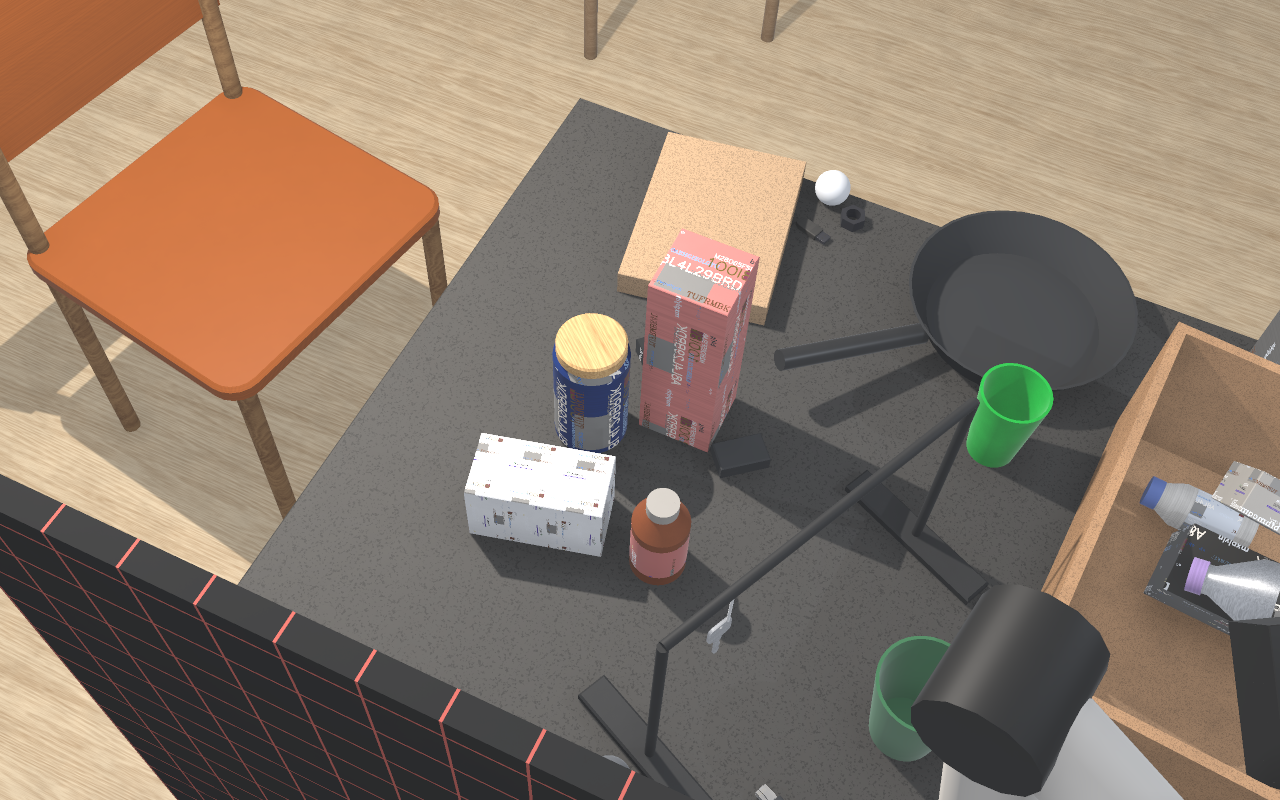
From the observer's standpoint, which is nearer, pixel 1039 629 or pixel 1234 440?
pixel 1039 629

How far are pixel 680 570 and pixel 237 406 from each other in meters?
1.26

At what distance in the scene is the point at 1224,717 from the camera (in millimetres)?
1190

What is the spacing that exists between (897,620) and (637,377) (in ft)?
1.19

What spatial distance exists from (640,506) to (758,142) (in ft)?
5.23

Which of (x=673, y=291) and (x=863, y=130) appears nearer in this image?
(x=673, y=291)

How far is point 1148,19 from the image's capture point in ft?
9.51

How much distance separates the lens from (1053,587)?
1.15 m

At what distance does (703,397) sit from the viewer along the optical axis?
1.25m

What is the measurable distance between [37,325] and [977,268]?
65.97 inches

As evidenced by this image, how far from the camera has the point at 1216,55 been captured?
284.1cm

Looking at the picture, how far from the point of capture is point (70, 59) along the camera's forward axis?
1.73 m

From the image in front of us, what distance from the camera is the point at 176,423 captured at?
2.24 meters

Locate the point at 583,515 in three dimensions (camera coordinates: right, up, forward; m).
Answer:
(-0.051, -0.104, 1.198)

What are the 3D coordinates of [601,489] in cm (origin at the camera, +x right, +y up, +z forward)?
(-3.5, -8.2, 121.0)

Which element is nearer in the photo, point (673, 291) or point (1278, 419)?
point (673, 291)

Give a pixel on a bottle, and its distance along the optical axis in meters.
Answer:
(659, 537), 1.178 meters

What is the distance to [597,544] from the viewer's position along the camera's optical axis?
123.9 cm

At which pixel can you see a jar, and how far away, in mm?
(591,382), 1216 mm
